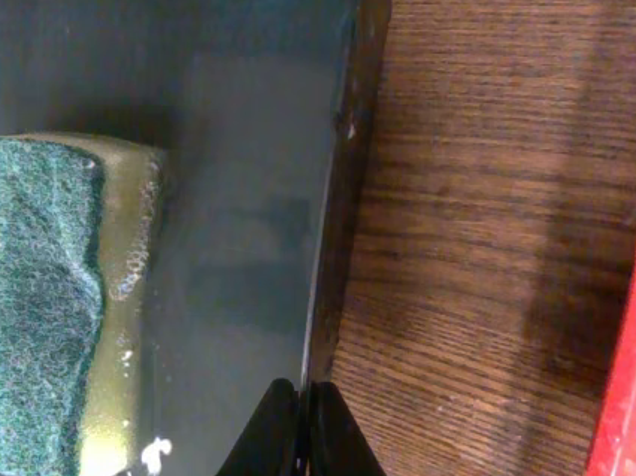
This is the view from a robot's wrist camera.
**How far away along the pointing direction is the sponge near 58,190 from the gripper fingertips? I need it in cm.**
4.4 cm

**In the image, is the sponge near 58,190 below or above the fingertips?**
Above

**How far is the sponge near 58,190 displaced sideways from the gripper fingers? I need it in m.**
Left by 0.062 m

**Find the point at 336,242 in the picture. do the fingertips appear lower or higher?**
Lower

